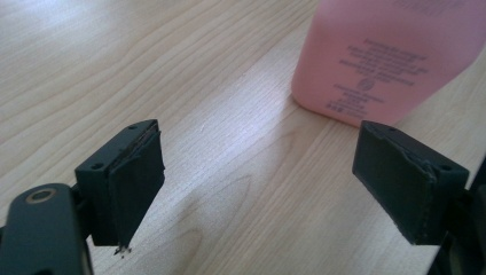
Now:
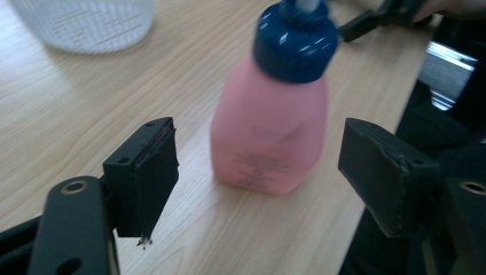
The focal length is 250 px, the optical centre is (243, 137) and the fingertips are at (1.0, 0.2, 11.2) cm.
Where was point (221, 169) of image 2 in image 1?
[312, 80]
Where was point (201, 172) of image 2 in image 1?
[273, 95]
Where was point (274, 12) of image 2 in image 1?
out of view
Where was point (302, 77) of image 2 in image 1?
out of view
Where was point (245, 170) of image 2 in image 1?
[347, 81]
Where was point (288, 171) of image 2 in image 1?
[415, 82]
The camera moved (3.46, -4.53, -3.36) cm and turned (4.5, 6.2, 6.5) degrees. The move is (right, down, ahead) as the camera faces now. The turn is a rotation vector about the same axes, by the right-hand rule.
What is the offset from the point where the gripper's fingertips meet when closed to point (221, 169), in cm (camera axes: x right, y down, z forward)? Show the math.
In image 1: (312, 80)
Lens distortion: small
Corrected for the turn = (312, 80) rotated by (-4.5, -6.2, -6.5) degrees = (277, 96)
Shift in y = 96 − 169 = -73 px
Pixels from centre = 96 − 137 = -41 px
Depth = (focal length × move down − pixels from centre × move ahead) ÷ shift = (250 × (-4.53) − (-41) × (-3.36)) ÷ (-73) = (-1132.5 − 137.76) ÷ (-73) = -1270.26 ÷ (-73) = 17.4 cm
Right of the camera = (x − centre x) × depth ÷ focal length = (221 − 243) × 17.4 ÷ 250 = -1.5 cm
Down from the camera = (y − centre y) × depth ÷ focal length = (169 − 137) × 17.4 ÷ 250 = 2.2 cm
Offset = (right, down, depth) − fingertips = (-1.5, 2.2, 17.4) − (1.0, 0.2, 11.2) = (-2.5, 2.0, 6.2) cm
Would closing now pinch that exact spot? no
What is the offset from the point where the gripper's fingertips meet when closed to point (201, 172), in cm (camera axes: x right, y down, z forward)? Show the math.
In image 1: (273, 95)
Lens distortion: small
Corrected for the turn = (273, 95) rotated by (-4.5, -6.2, -6.5) degrees = (242, 114)
Shift in y = 114 − 172 = -58 px
Pixels from centre = 114 − 137 = -23 px
Depth = (focal length × move down − pixels from centre × move ahead) ÷ shift = (250 × (-4.53) − (-23) × (-3.36)) ÷ (-58) = (-1132.5 − 77.28) ÷ (-58) = -1209.78 ÷ (-58) = 20.9 cm
Right of the camera = (x − centre x) × depth ÷ focal length = (201 − 243) × 20.9 ÷ 250 = -3.5 cm
Down from the camera = (y − centre y) × depth ÷ focal length = (172 − 137) × 20.9 ÷ 250 = 2.9 cm
Offset = (right, down, depth) − fingertips = (-3.5, 2.9, 20.9) − (1.0, 0.2, 11.2) = (-4.5, 2.7, 9.7) cm
Would closing now pinch that exact spot? no
